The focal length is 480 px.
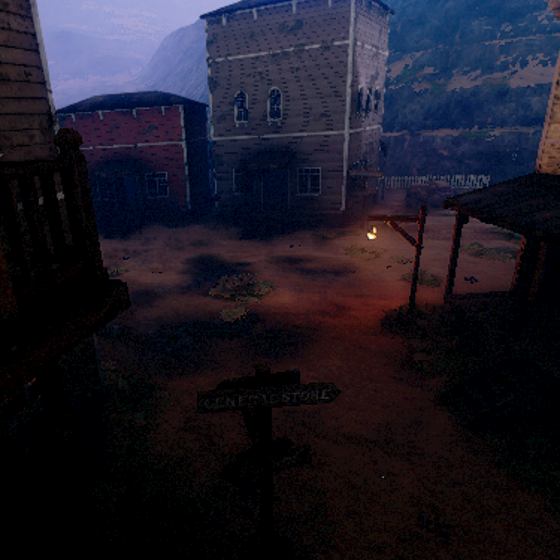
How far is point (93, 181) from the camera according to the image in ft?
100

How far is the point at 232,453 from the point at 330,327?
6711 millimetres

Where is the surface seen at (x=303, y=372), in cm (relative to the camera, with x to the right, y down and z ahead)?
(57, 241, 1230)

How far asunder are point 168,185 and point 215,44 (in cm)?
818

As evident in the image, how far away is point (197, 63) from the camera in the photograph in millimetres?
83838

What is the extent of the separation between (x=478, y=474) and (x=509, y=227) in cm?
551

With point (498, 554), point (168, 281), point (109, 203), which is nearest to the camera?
point (498, 554)

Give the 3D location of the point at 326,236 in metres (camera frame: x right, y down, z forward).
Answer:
(2.29, -2.17, 26.49)

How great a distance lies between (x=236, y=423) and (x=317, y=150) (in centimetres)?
2015

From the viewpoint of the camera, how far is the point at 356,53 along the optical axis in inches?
1033

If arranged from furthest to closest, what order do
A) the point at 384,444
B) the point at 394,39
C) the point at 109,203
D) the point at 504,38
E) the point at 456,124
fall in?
1. the point at 394,39
2. the point at 504,38
3. the point at 456,124
4. the point at 109,203
5. the point at 384,444

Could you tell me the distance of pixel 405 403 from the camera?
1092 cm

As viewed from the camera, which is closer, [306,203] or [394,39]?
[306,203]

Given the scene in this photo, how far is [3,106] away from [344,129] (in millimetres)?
21766

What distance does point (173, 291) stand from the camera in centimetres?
1834

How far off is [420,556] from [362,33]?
25751 mm

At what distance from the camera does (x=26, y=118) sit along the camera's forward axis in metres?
7.08

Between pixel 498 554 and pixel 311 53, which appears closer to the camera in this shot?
pixel 498 554

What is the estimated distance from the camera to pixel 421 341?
14049 mm

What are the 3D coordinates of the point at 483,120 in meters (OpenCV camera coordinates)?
(16.32, -12.81, 44.34)

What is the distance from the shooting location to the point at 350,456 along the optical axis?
910 centimetres

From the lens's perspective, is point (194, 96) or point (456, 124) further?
point (194, 96)

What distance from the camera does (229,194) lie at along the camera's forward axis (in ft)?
98.6
